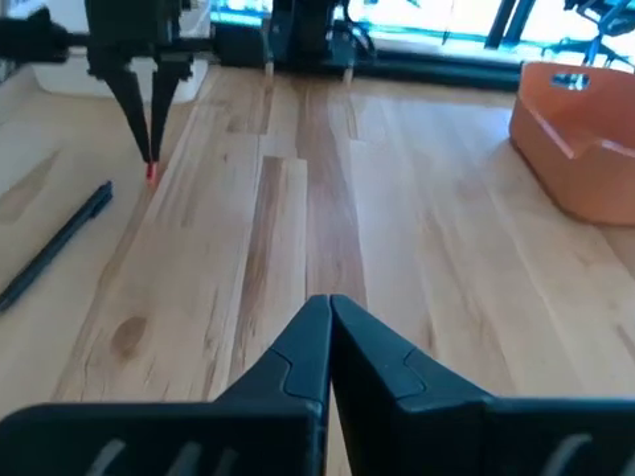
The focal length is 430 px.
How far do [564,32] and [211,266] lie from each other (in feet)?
12.621

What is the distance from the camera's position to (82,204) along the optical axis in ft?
1.112

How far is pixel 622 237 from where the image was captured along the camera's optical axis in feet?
1.303

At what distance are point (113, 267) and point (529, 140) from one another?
1.384ft

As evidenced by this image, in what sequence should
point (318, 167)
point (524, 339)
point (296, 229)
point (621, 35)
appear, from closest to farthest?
point (524, 339), point (296, 229), point (318, 167), point (621, 35)

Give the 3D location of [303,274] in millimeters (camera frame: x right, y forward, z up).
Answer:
(-11, 315, -27)

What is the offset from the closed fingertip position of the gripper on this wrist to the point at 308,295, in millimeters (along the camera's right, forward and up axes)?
(-10, 191, -21)

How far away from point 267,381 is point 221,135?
1.354 feet

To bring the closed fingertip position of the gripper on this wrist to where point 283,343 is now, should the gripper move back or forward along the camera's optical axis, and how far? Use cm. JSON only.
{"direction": "back", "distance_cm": 3.3}

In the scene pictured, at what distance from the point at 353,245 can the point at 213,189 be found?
13.3cm

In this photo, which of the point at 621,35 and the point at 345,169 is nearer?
the point at 345,169

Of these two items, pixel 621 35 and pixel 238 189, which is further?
pixel 621 35

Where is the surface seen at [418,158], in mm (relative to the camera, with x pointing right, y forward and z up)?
(105, 457, 84)

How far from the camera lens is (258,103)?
0.507 m

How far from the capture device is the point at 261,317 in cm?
28.1

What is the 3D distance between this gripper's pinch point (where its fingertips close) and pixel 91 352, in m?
0.199

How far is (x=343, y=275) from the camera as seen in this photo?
31.9 cm

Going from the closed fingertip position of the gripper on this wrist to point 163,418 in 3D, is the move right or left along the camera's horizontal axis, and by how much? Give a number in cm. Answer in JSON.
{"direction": "left", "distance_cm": 1.7}

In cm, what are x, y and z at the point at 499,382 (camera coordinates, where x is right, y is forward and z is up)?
(11.1, 26.9, -8.9)

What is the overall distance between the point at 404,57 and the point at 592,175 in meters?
0.346

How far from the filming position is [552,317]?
31.5cm

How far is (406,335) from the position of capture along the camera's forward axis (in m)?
0.287

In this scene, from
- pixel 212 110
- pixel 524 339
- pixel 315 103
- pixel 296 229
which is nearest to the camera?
pixel 524 339

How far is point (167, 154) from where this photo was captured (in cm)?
40.7

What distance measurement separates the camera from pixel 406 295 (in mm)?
313

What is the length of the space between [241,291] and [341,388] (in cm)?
21.5

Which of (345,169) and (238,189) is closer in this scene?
(238,189)
